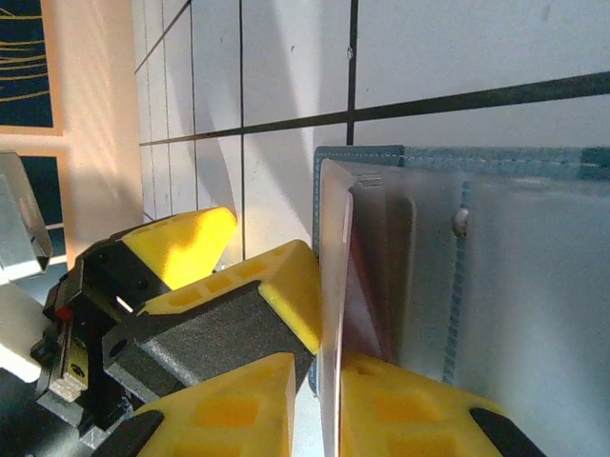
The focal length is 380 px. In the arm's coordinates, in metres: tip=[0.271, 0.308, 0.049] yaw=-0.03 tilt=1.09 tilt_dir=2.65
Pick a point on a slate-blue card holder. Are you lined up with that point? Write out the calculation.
Slate-blue card holder: pixel (367, 158)
Where the gripper would land, going straight down: (394, 349)
Gap right in the picture ≈ -0.020 m
Gap up in the picture ≈ 0.057 m
Picture right, in the arm's axes = (cos(yaw), sin(yaw)) = (cos(-0.03), sin(-0.03)) = (1.000, -0.030)
Picture up, in the arm's axes = (-sin(yaw), cos(yaw)) = (0.030, 1.000)
Move = gap right × picture right + gap up × picture up = -0.020 × (1.000, -0.030) + 0.057 × (0.030, 1.000) = (-0.018, 0.058) m
Goal = tip + move = (0.271, 0.308) + (-0.018, 0.058) = (0.253, 0.366) m
Distance to move = √((-0.018)² + 0.058²) = 0.061 m
Lined up (within 0.02 m)? 0.061 ≥ 0.02, so no
